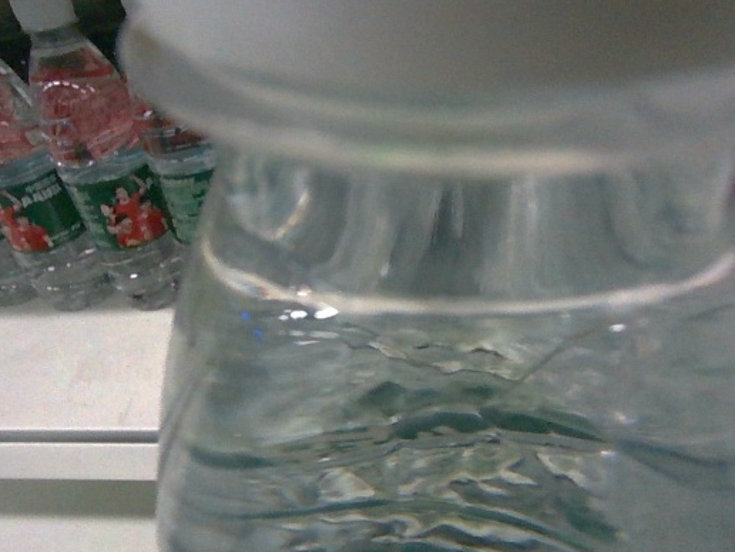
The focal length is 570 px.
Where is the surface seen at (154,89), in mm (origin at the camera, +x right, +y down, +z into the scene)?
(-121, -106, 320)

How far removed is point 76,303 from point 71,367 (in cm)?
6.5

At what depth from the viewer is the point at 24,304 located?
1.516 ft

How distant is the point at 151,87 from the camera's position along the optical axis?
0.32 meters

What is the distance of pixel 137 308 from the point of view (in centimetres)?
43.9

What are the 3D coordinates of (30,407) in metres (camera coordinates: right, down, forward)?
(-0.226, 0.088, 0.374)

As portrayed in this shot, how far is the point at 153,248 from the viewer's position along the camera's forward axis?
40.6 centimetres

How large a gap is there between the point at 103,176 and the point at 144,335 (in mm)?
121

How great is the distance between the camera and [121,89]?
1.157ft

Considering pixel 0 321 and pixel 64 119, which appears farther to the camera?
pixel 0 321

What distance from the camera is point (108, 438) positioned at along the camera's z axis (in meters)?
0.36

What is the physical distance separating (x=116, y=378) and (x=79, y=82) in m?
0.19

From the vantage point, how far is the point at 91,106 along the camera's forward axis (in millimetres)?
347

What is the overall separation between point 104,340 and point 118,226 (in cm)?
9.2

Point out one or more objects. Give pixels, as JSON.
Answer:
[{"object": "clear ribbed water bottle", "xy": [462, 397]}]

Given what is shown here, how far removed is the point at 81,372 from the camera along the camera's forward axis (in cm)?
39.4
